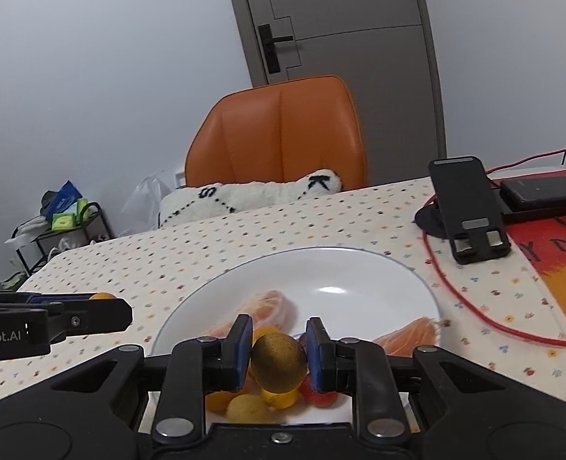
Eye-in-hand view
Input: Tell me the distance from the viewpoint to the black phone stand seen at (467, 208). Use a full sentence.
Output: From the lens, the black phone stand seen at (467, 208) is about 12.9 inches away.
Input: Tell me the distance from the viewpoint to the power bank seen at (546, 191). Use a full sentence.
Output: From the lens, the power bank seen at (546, 191) is about 13.7 inches away.
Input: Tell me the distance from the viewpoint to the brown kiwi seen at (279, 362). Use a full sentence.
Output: From the lens, the brown kiwi seen at (279, 362) is about 4.6 inches away.
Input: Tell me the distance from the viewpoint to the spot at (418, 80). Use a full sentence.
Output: From the lens, the spot at (418, 80) is about 60.3 inches away.
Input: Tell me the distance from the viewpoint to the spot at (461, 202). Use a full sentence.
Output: From the lens, the spot at (461, 202) is about 13.0 inches away.
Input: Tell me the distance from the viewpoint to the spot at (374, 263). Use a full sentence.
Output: From the lens, the spot at (374, 263) is about 11.3 inches away.
